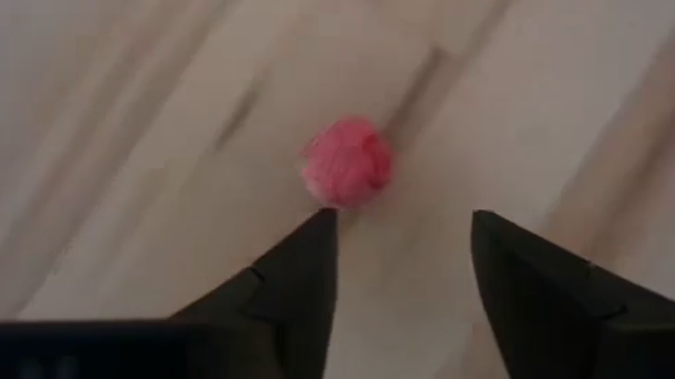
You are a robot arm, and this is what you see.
the small red berry width across = 1.0 inches
distance camera to the small red berry = 4.9 inches
